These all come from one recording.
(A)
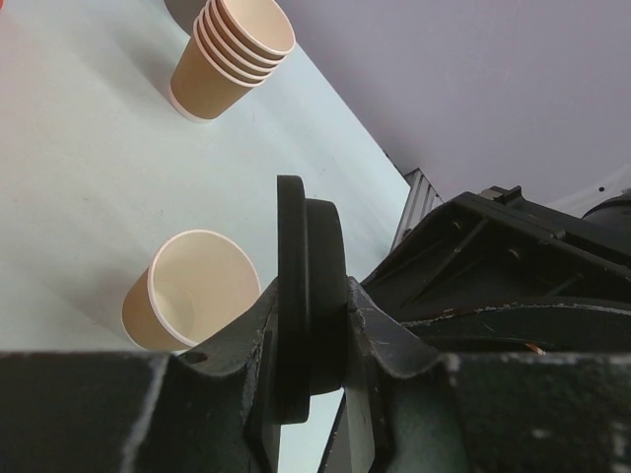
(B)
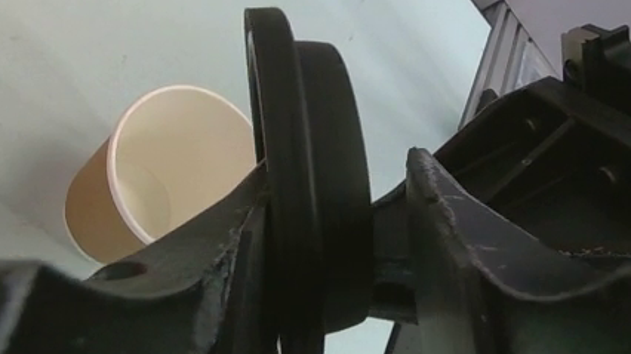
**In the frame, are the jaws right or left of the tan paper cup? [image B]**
right

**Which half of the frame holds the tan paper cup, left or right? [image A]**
left

